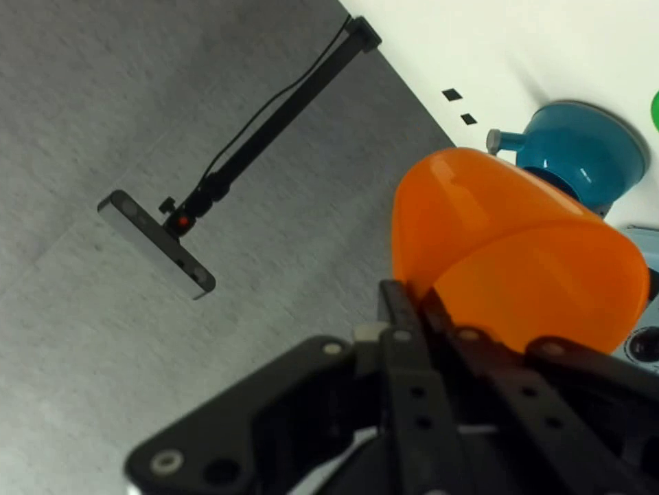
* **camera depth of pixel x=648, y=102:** 44.0 cm
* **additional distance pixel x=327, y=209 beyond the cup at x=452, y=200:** 95.5 cm
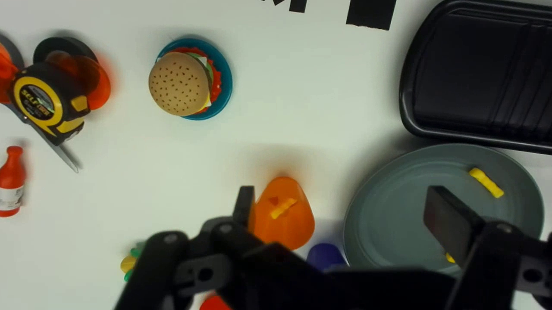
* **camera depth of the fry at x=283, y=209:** 37.7 cm
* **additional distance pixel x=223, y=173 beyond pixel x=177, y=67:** 11.4 cm
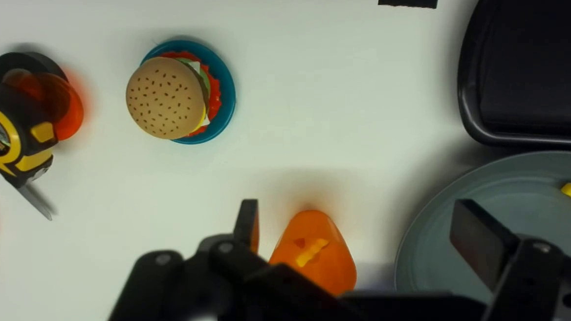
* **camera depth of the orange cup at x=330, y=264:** 29.6 cm
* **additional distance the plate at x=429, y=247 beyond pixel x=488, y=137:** 6.9 cm
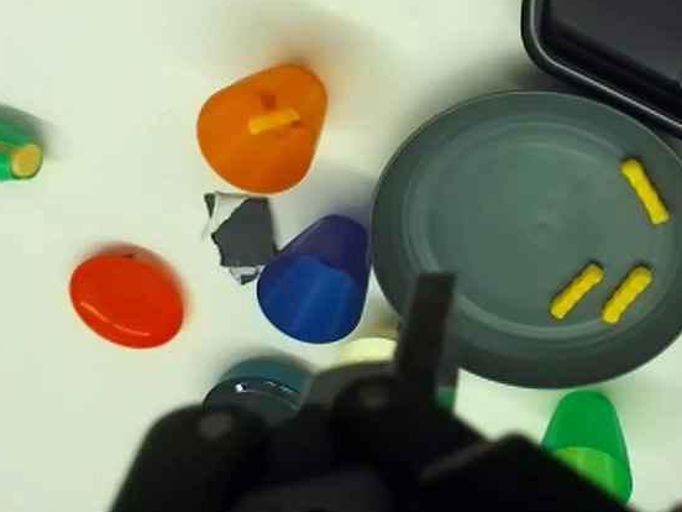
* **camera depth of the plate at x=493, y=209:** 66.9 cm
